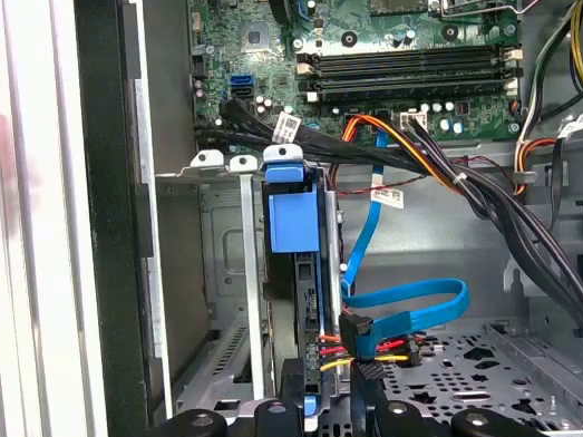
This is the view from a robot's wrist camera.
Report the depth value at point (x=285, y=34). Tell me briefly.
Estimated at 332 mm.
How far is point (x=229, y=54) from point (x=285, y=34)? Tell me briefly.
It comes to 46 mm.
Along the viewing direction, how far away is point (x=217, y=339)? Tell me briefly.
Approximately 355 mm.
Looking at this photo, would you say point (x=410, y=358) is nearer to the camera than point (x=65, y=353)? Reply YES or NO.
YES.
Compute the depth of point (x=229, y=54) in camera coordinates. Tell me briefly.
335 mm or so.
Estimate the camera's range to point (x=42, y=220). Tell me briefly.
Point (x=42, y=220) sits about 373 mm away.
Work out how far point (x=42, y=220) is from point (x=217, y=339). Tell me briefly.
Roughly 179 mm in a straight line.
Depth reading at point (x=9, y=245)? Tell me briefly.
Estimated at 377 mm.
